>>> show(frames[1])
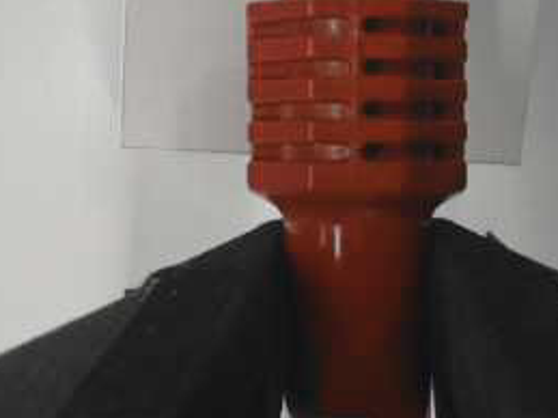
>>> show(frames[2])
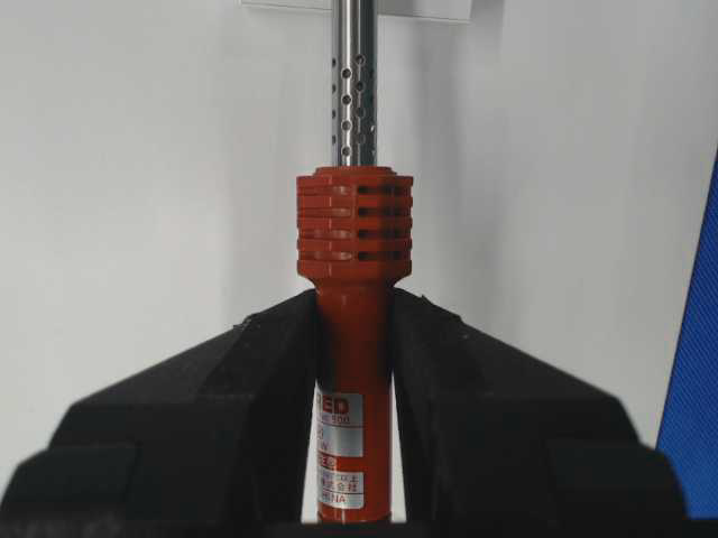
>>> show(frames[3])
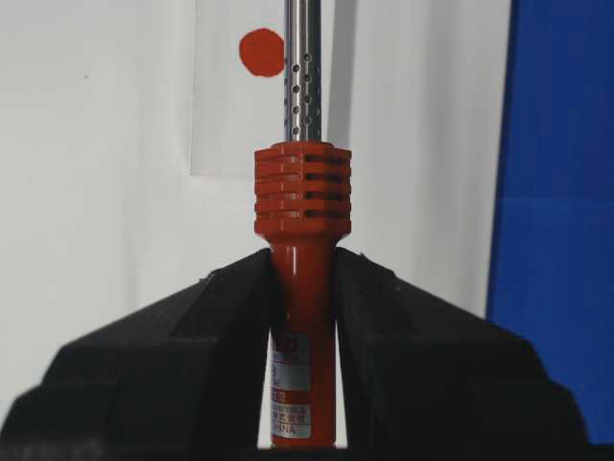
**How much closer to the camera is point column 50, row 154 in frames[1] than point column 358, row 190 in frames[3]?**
0.077 meters.

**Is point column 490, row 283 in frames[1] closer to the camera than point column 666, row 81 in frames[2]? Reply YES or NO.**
YES.

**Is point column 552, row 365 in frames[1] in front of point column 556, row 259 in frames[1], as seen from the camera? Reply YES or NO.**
YES.

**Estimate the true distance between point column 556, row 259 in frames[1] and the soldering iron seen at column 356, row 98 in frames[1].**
0.082 meters.

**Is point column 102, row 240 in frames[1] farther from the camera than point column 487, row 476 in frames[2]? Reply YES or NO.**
YES.

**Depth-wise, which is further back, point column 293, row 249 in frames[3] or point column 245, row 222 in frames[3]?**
Point column 245, row 222 in frames[3].

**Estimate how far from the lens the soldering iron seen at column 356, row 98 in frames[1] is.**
0.145 meters.

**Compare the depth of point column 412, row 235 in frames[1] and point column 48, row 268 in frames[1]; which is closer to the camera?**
Point column 412, row 235 in frames[1].

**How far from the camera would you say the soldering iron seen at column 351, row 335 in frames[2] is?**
0.150 meters.

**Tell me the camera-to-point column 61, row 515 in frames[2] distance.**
0.066 meters.

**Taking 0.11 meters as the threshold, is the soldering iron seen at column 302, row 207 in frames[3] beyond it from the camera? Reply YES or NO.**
YES.

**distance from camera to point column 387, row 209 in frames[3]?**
0.286 meters.

